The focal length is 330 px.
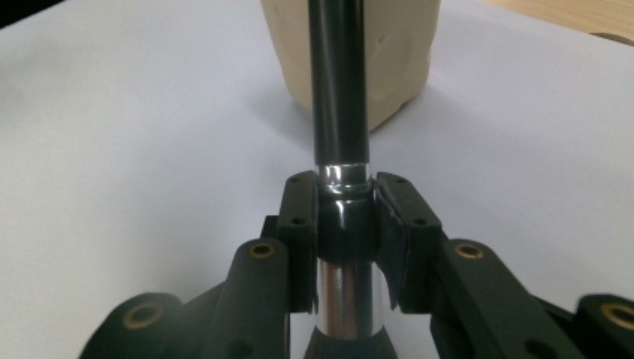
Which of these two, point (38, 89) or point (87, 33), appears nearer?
point (38, 89)

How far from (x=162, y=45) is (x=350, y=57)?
12.32 inches

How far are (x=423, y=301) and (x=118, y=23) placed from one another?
437 millimetres

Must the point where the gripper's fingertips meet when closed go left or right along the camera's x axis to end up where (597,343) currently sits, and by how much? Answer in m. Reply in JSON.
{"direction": "right", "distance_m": 0.037}

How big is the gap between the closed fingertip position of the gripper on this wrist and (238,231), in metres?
0.098

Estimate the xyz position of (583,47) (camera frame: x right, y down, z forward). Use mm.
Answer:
(189, -93, 227)

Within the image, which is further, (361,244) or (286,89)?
(286,89)

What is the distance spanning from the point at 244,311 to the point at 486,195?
164 millimetres

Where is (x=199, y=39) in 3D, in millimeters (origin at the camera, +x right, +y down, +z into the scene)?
(-114, -138, 318)

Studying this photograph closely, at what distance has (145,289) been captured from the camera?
180 millimetres

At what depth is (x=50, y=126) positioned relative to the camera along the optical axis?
279mm

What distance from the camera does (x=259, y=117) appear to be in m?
0.242

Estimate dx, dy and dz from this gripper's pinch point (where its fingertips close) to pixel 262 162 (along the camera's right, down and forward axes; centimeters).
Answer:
(-4.5, -2.0, 10.5)

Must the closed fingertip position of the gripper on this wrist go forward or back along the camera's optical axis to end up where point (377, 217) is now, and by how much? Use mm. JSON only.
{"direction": "back", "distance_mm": 26}

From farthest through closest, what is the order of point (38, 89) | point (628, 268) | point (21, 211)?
point (38, 89) → point (21, 211) → point (628, 268)

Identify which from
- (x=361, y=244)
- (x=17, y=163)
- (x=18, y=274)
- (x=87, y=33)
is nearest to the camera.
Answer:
(x=361, y=244)

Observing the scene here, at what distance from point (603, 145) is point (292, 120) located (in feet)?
0.617

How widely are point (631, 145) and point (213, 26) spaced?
0.346m

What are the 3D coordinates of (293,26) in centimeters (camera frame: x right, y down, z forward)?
(-1.1, -7.9, 16.7)

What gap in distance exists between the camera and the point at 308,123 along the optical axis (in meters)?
0.230

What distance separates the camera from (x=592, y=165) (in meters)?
0.176

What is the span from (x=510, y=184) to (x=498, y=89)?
7.8cm

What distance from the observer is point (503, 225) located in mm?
166

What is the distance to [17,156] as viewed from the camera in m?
0.263

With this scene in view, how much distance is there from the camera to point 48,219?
0.724ft

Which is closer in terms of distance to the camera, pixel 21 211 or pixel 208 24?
pixel 21 211

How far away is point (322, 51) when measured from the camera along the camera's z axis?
0.258 ft
